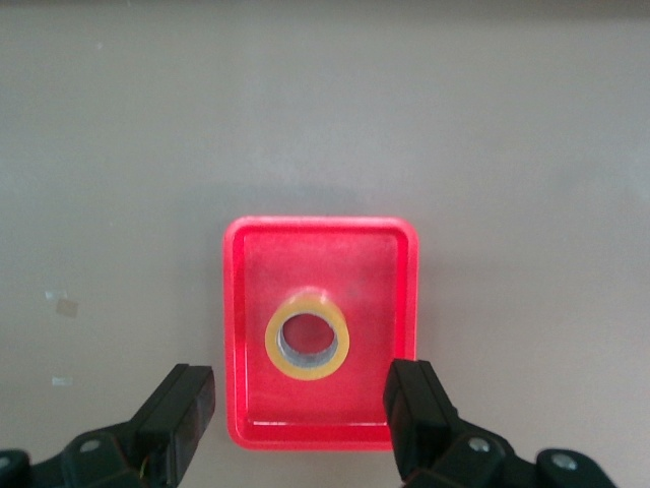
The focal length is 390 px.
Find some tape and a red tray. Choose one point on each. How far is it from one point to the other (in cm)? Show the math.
Tape: at (303, 366), depth ≈ 53.6 cm
Red tray: at (350, 261), depth ≈ 56.4 cm
Offset in the image plane ≈ 15.7 cm
Depth offset = 56.4 - 53.6 = 2.8 cm
Distance = sqrt(offset in the image plane^2 + depth offset^2) = sqrt(15.7^2 + 2.8^2) = 15.9 cm
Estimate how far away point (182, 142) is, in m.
0.553
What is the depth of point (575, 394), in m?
0.580
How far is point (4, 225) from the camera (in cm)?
56.3
